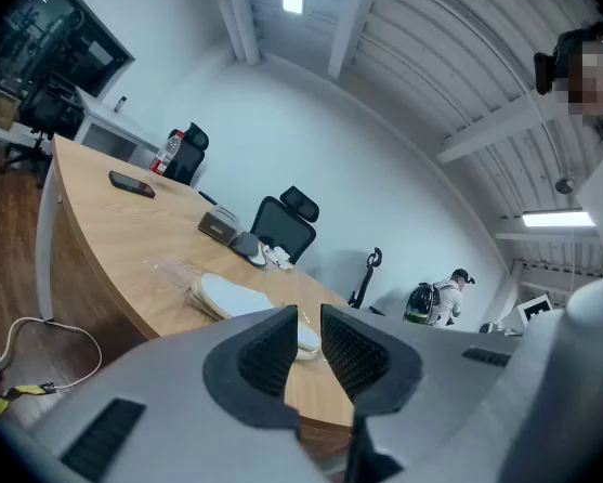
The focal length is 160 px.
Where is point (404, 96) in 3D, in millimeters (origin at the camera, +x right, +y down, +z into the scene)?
(1268, -1770, 1361)

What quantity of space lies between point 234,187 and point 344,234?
52.14 inches

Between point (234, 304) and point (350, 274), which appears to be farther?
point (350, 274)

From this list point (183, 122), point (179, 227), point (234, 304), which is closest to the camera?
point (234, 304)

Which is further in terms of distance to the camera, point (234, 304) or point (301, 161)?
point (301, 161)

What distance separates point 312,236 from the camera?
140.1 cm

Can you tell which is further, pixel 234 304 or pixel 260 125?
pixel 260 125

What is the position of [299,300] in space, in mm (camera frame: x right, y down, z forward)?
(-8, 204, 553)

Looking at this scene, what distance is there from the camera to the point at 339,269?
5.876 ft

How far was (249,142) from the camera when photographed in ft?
5.355

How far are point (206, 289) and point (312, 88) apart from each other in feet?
7.983

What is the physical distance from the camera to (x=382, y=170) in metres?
1.682

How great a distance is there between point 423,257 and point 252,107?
284.9 cm

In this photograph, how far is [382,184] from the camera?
1700mm

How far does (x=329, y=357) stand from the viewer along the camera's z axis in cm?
10.3

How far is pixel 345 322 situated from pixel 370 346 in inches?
0.94

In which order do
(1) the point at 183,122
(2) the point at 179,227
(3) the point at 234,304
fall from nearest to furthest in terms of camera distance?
(3) the point at 234,304 → (2) the point at 179,227 → (1) the point at 183,122

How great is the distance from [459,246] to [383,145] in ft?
5.891

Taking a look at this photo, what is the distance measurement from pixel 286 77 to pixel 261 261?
2414mm

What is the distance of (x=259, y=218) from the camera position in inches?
46.14

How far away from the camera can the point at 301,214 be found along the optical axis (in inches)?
52.63

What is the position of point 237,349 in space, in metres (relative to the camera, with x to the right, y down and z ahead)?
(-0.027, 0.046, 0.061)

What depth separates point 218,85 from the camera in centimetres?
151.7
